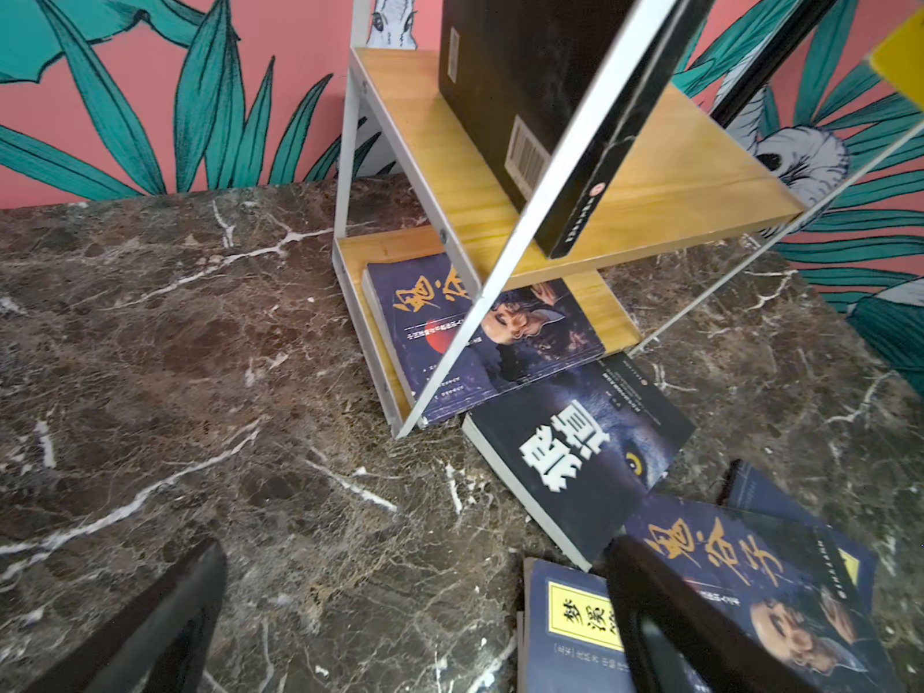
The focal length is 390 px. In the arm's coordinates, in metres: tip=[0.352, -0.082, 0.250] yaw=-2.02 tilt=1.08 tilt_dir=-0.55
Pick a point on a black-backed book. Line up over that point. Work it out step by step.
Black-backed book: at (523, 51)
Where the gripper would land: (351, 603)
Error right in the picture ≈ 0.043 m
Error up in the picture ≈ 0.177 m
Picture right, in the arm's axes = (cos(yaw), sin(yaw)) = (cos(-2.02), sin(-2.02)) = (-0.434, -0.901)
Picture up, in the arm's axes = (-sin(yaw), cos(yaw)) = (0.901, -0.434)
Move = error right * picture right + error up * picture up = 0.043 * (-0.434, -0.901) + 0.177 * (0.901, -0.434) = (0.141, -0.116) m
Target = tip + move = (0.352, -0.082) + (0.141, -0.116) = (0.493, -0.198) m
Length of the move = sqrt(0.141^2 + (-0.116)^2) = 0.183 m
Lined up already (within 0.02 m)? 0.183 >= 0.02, so no
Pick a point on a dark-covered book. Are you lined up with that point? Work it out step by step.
Dark-covered book: at (581, 439)
Where the gripper would land: (351, 603)
Error right in the picture ≈ 0.208 m
Error up in the picture ≈ 0.122 m
Picture right, in the arm's axes = (cos(yaw), sin(yaw)) = (cos(-2.02), sin(-2.02)) = (-0.434, -0.901)
Picture up, in the arm's axes = (-sin(yaw), cos(yaw)) = (0.901, -0.434)
Move = error right * picture right + error up * picture up = 0.208 * (-0.434, -0.901) + 0.122 * (0.901, -0.434) = (0.020, -0.240) m
Target = tip + move = (0.352, -0.082) + (0.020, -0.240) = (0.372, -0.322) m
Length of the move = sqrt(0.020^2 + (-0.240)^2) = 0.241 m
Lined up (within 0.02 m)? 0.241 >= 0.02, so no
